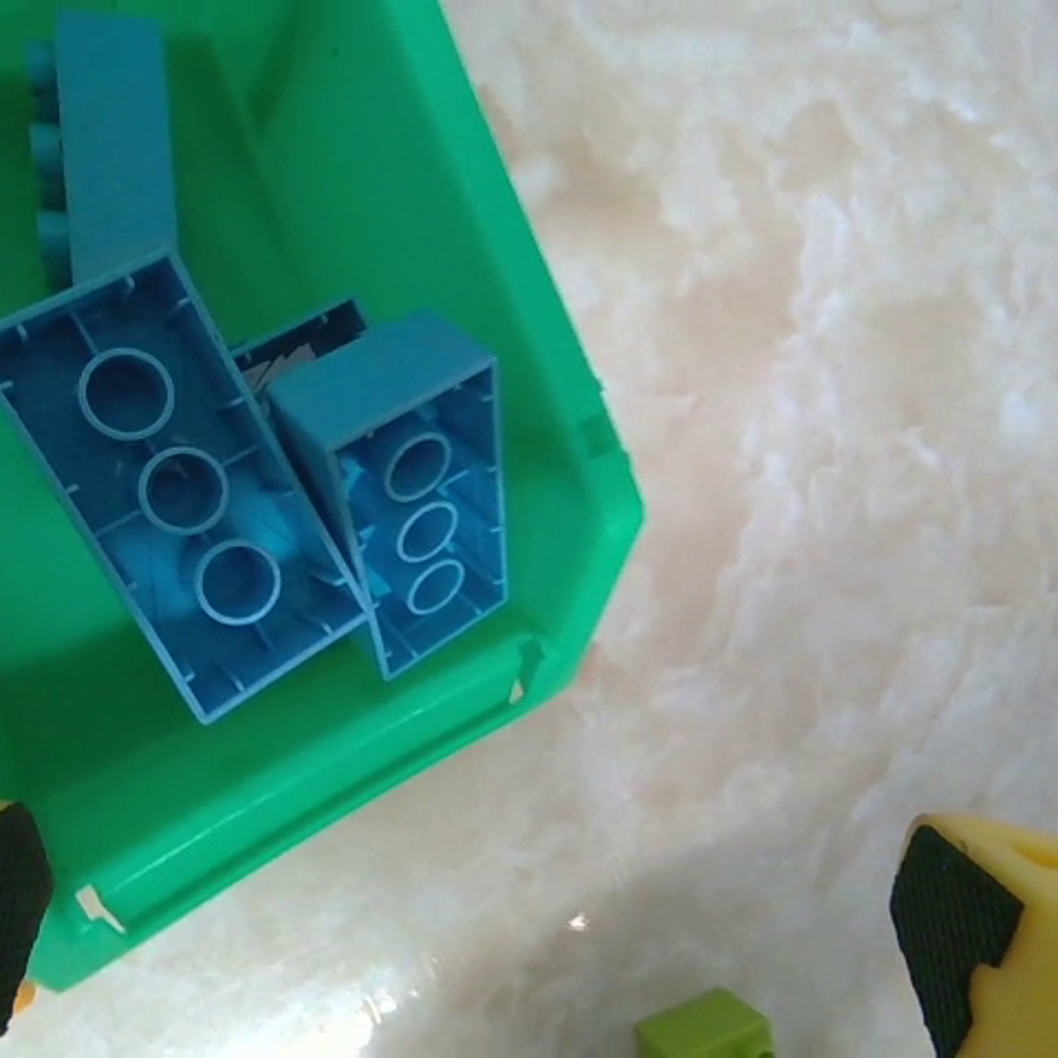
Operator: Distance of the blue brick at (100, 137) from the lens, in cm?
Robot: 16
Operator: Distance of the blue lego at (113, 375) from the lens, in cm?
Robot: 13
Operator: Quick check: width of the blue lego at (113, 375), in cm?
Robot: 3
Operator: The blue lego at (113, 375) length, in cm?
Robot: 6
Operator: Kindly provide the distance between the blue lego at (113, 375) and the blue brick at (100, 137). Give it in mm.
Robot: 59
